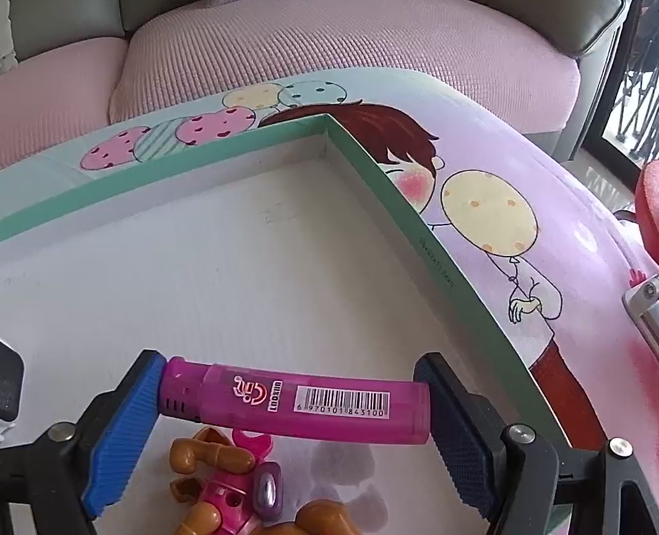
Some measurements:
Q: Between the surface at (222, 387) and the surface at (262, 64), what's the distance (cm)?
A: 38.0
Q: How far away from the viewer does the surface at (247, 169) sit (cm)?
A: 21.5
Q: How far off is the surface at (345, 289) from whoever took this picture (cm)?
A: 17.5
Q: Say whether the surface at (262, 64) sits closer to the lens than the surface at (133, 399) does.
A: No.
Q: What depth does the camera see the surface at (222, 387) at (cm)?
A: 10.0
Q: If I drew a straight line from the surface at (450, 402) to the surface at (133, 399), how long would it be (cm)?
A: 8.0
